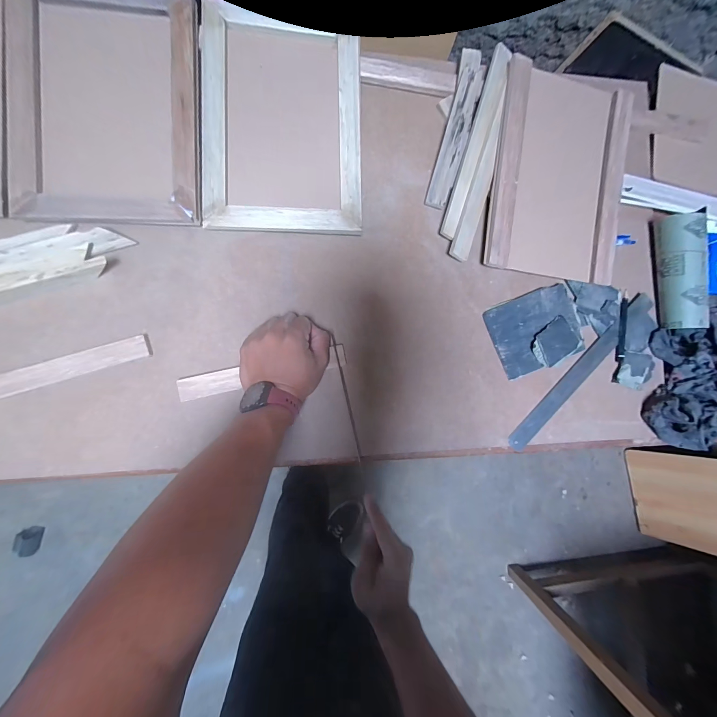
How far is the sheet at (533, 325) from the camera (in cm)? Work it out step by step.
Endpoints: (494, 347), (577, 313)
Actual size ≈ 13.7 cm
Size in pixels = √((577 - 494)² + (347 - 313)²) = 90 px
Focal length ≈ 300 px
Depth = focal length · actual size / size in pixels = 300 · 13.7 / 90 = 45.7 cm
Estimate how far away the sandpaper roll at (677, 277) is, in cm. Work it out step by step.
Endpoints: (679, 213), (683, 329)
Actual size ≈ 17.6 cm
Size in pixels = √((683 - 679)² + (329 - 213)²) = 116 px
Depth = focal length · actual size / size in pixels = 300 · 17.6 / 116 = 45.5 cm
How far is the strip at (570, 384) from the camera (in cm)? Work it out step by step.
Endpoints: (619, 328), (511, 448)
Actual size ≈ 24.6 cm
Size in pixels = √((619 - 511)² + (448 - 328)²) = 161 px
Depth = focal length · actual size / size in pixels = 300 · 24.6 / 161 = 45.8 cm
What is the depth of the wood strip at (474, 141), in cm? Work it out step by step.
Endpoints: (506, 46), (448, 239)
Actual size ≈ 29.3 cm
Size in pixels = √((506 - 448)² + (239 - 46)²) = 202 px
Depth = focal length · actual size / size in pixels = 300 · 29.3 / 202 = 43.5 cm
